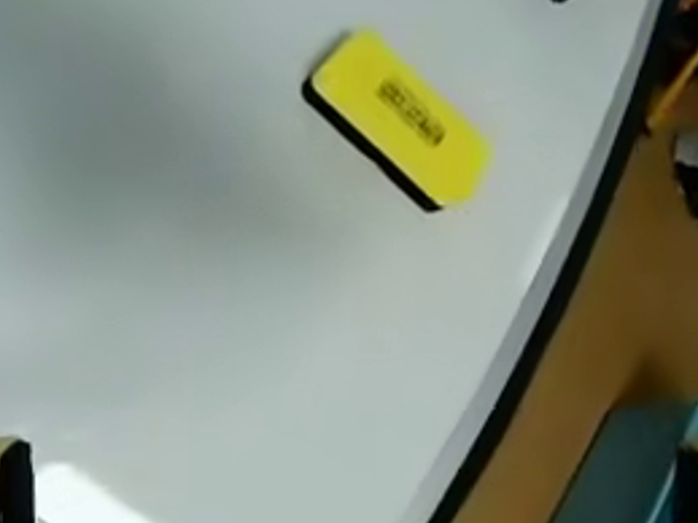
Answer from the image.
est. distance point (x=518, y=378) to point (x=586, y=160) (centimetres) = 17.9
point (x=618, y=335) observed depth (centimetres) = 153.0
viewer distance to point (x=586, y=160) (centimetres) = 40.6
